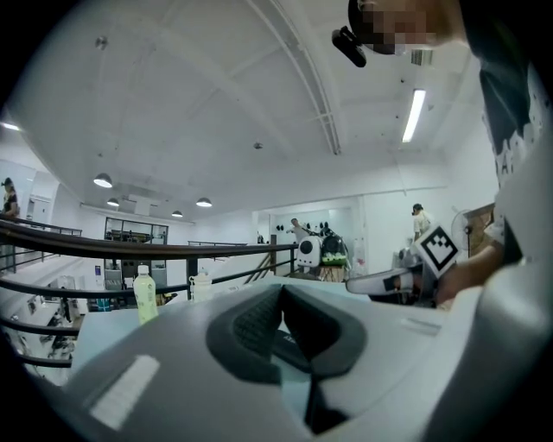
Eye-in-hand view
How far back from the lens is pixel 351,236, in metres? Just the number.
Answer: 4.626
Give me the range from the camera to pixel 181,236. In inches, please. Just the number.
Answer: 227.5
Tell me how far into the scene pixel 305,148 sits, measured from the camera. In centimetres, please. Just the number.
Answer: 347.9
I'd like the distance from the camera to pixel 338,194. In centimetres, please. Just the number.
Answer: 320.6
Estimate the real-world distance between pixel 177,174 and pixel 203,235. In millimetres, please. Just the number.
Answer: 3158
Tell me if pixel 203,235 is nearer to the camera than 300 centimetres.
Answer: Nope.
